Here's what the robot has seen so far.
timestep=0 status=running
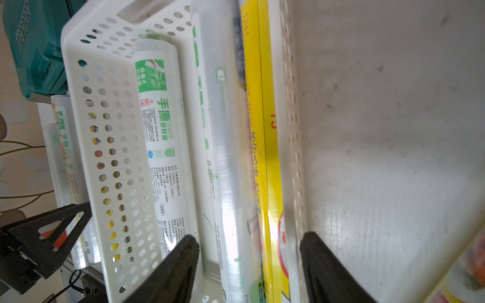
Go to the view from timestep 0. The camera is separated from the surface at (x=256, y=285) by 7in.
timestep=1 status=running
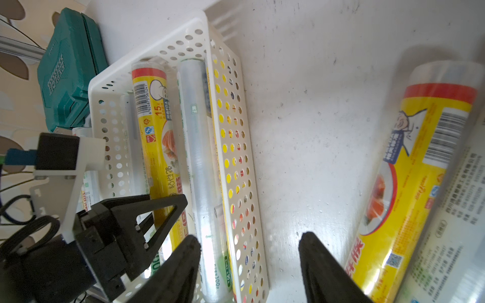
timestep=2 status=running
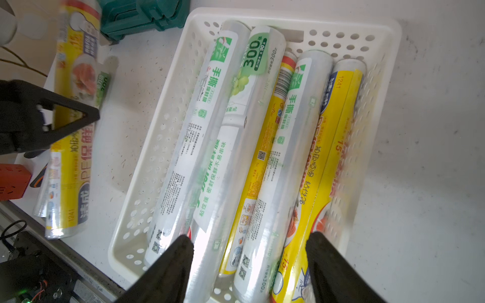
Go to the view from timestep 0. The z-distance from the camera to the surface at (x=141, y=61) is 7in.
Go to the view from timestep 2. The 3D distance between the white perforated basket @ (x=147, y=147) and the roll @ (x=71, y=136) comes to 3in.
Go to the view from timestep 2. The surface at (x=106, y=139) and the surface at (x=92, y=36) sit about 8in from each other.
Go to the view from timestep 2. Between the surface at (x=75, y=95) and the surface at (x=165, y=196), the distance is 6in.
